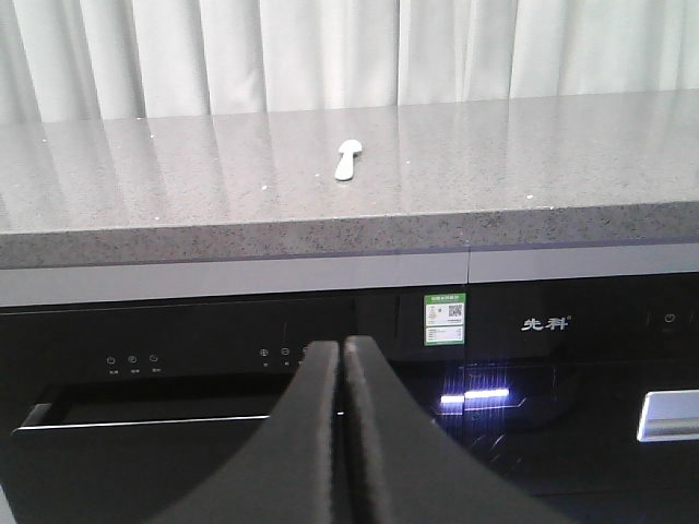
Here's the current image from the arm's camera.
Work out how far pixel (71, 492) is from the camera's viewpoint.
68.9 centimetres
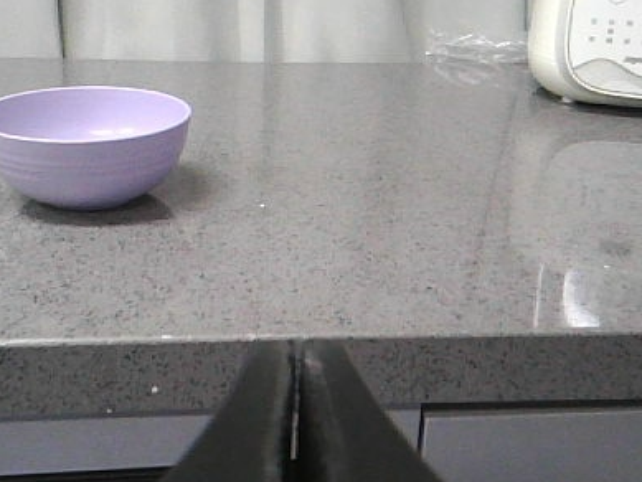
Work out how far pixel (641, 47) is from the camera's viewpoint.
74.1 centimetres
